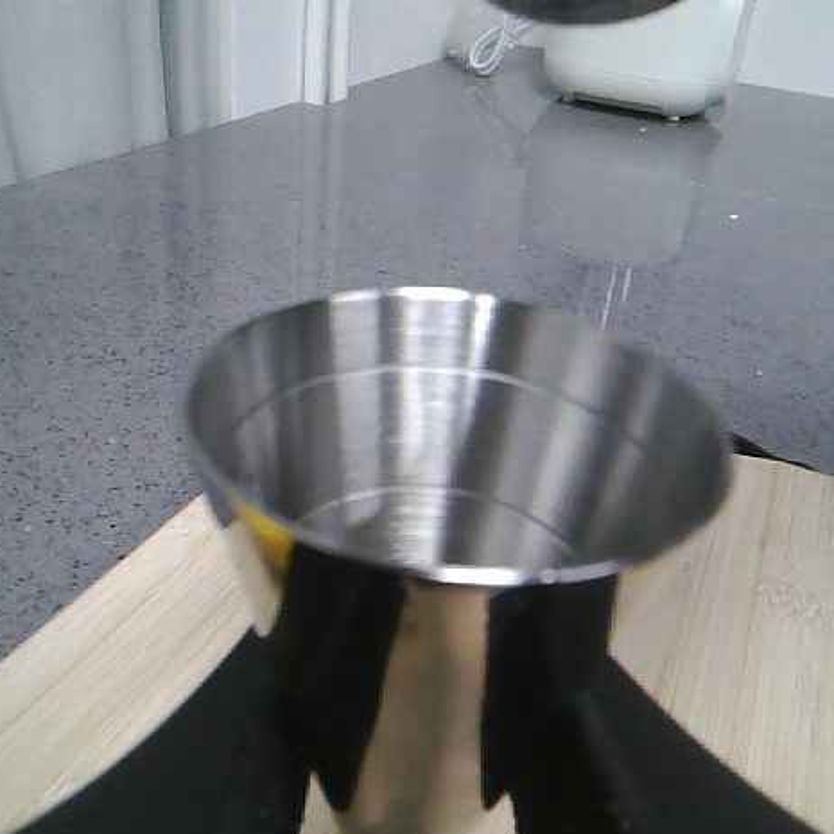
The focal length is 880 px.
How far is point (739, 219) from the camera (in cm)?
68.8
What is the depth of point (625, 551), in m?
0.086
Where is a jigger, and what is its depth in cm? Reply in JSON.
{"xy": [443, 461], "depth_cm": 10.0}
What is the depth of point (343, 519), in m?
0.099
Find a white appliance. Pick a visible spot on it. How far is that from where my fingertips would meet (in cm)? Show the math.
Where the fingertips would meet: at (415, 645), depth ≈ 11.6 cm
White appliance: at (671, 61), depth ≈ 92.1 cm
Forward = object depth - fingertip depth = 92.1 - 11.6 = 80.5 cm
Right of the fingertips ≈ 26.2 cm
Down from the fingertips ≈ -37.7 cm
Straight-line distance = sqrt(forward^2 + right^2 + down^2) = sqrt(80.5^2 + 26.2^2 + (-37.7)^2) = 92.7 cm
